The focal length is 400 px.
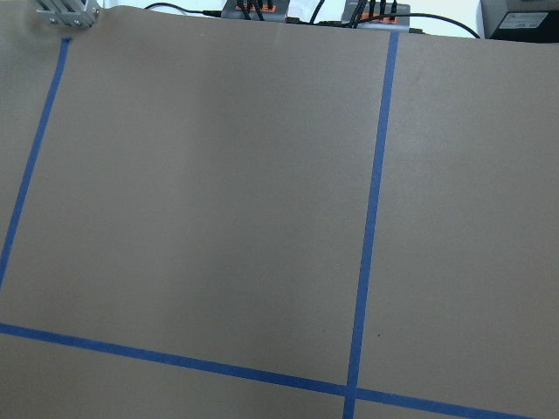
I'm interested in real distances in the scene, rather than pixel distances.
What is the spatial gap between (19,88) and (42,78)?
1.21 inches

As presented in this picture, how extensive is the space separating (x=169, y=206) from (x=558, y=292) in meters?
0.410

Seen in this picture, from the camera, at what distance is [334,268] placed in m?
0.419

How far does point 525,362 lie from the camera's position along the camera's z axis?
384 millimetres

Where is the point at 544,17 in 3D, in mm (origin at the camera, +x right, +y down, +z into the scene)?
(339, -244, 512)

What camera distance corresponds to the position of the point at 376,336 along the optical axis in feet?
1.314

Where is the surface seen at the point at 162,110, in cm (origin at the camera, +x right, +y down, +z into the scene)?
(-13.8, -11.5, 47.6)

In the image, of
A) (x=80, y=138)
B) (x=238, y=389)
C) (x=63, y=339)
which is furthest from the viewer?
(x=80, y=138)

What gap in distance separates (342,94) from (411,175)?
0.121m

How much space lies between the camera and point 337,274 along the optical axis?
417 mm

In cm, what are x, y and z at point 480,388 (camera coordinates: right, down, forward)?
(19.1, 17.1, 38.2)

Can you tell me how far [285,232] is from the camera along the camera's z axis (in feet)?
1.416

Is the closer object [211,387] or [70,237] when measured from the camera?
[211,387]

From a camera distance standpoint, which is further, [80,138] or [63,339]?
[80,138]

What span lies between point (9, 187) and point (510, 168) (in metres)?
0.564

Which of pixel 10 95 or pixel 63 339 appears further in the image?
pixel 10 95

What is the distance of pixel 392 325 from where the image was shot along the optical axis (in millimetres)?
401

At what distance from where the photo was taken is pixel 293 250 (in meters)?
0.427

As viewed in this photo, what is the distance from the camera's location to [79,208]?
0.457 meters

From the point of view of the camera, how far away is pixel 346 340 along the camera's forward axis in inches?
15.82

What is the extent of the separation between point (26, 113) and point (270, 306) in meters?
0.378

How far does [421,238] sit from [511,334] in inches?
4.86

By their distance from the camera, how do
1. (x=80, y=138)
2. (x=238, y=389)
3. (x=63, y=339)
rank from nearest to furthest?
(x=238, y=389)
(x=63, y=339)
(x=80, y=138)
